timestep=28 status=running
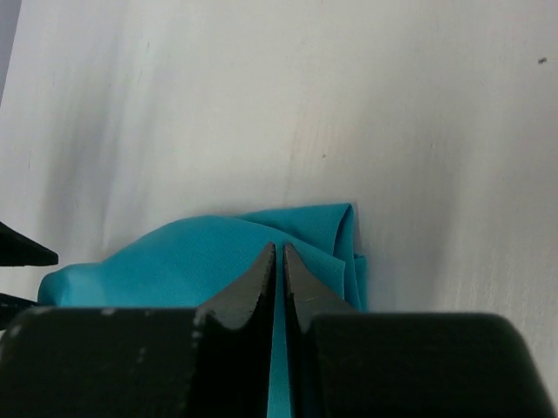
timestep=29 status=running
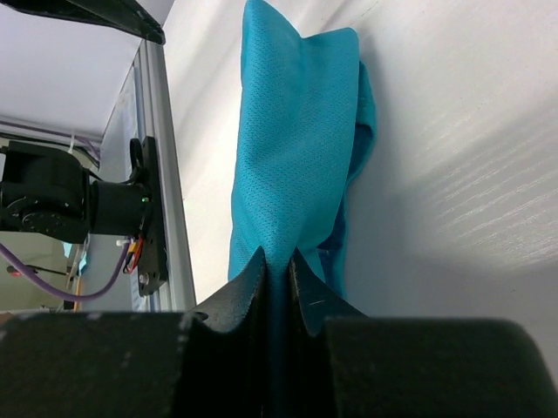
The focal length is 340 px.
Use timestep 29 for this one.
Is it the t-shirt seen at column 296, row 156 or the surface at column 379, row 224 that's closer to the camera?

the t-shirt seen at column 296, row 156

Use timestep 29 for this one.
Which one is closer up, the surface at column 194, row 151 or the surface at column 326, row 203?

the surface at column 326, row 203

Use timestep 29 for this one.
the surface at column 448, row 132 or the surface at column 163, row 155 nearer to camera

the surface at column 448, row 132

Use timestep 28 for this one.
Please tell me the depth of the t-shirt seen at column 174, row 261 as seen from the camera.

~7.7 in

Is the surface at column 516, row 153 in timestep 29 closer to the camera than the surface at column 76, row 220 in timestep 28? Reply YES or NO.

YES

